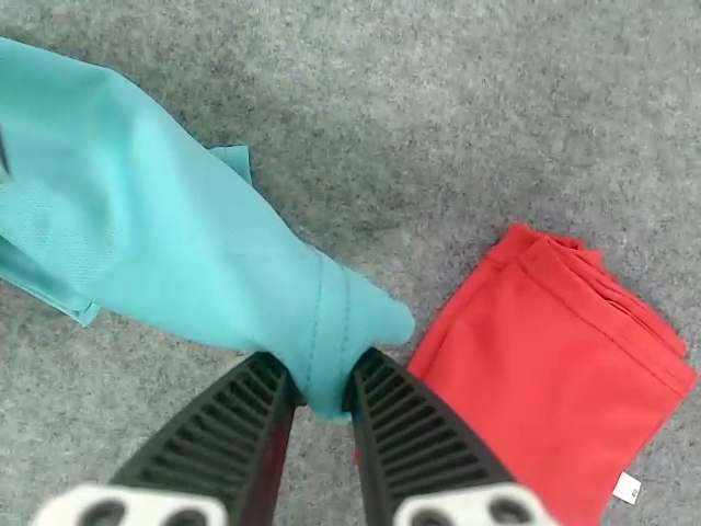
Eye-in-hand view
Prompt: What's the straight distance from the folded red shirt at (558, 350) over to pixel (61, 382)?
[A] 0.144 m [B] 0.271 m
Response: B

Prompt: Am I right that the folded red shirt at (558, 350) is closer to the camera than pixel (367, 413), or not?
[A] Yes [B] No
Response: B

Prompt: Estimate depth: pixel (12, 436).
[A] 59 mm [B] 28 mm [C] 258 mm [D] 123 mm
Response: C

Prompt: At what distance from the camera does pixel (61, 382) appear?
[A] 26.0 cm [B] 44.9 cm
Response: A

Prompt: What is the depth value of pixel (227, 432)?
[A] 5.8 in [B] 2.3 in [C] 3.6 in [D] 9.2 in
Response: C

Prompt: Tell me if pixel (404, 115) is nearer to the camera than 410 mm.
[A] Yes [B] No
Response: A

